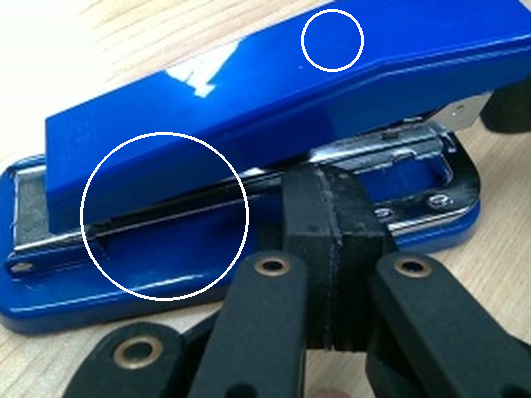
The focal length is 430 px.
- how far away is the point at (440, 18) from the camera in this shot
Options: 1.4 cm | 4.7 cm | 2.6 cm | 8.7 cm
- 8.7 cm
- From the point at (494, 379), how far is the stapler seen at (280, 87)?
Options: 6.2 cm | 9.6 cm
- 6.2 cm
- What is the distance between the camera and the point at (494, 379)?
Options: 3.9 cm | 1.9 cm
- 3.9 cm
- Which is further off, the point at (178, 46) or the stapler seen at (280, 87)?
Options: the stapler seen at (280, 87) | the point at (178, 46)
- the point at (178, 46)
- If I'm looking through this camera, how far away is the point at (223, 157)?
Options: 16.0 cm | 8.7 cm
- 8.7 cm
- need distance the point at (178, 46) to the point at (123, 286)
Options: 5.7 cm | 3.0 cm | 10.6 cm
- 10.6 cm
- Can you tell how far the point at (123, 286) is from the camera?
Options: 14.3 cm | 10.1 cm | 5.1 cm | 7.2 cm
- 10.1 cm
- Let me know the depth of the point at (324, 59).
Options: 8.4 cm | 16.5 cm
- 8.4 cm
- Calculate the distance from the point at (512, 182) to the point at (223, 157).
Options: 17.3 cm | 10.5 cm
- 10.5 cm
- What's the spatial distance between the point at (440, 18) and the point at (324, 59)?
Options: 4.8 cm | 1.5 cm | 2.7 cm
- 2.7 cm
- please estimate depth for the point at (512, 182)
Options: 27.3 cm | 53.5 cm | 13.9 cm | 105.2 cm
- 13.9 cm
